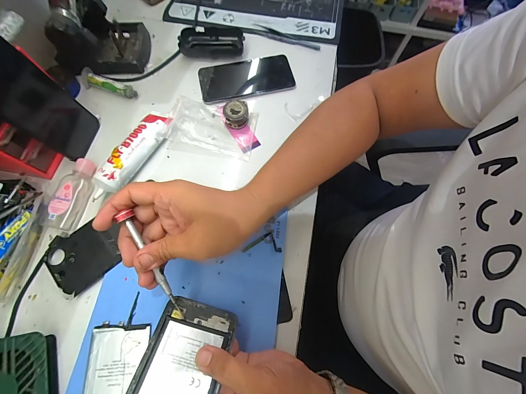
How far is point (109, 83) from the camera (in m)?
0.397
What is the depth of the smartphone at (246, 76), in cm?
41.8
